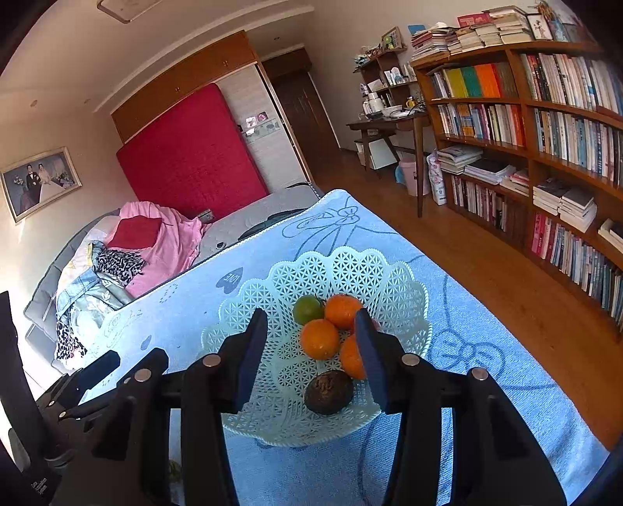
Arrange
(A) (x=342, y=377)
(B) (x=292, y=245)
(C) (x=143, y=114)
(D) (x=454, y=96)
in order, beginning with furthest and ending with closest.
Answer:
(C) (x=143, y=114), (D) (x=454, y=96), (B) (x=292, y=245), (A) (x=342, y=377)

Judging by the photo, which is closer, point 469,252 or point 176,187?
point 469,252

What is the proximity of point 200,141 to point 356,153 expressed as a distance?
2793mm

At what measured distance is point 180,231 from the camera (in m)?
1.874

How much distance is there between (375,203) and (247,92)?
7.614ft

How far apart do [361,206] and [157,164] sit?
3.287 meters

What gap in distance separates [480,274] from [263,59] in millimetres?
5186

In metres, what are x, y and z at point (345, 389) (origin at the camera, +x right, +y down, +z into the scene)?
(0.027, 0.100, 0.157)

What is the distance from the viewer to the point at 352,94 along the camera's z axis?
2880mm

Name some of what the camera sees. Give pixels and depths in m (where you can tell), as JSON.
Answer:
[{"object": "pale green lattice basket", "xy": [273, 280], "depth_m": 0.290}, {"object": "dark brown fruit", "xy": [329, 391], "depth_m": 0.157}, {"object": "green citrus", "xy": [308, 310], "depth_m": 0.249}, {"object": "tall bookshelf", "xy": [545, 156]}]

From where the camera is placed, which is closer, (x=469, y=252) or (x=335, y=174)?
(x=469, y=252)

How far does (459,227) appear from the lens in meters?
1.380

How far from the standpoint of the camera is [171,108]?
2.349 meters

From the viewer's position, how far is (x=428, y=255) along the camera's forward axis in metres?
1.290

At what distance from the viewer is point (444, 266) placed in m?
1.167

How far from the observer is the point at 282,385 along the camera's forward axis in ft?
0.678

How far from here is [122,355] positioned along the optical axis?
348 millimetres

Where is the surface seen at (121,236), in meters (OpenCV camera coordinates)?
(-1.481, -0.146, 1.470)
